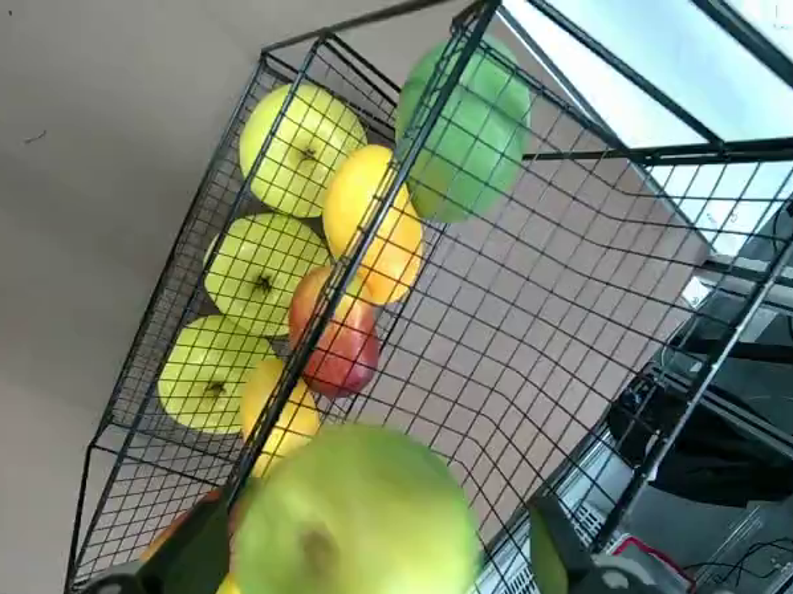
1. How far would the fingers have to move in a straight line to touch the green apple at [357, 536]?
roughly 0.6in
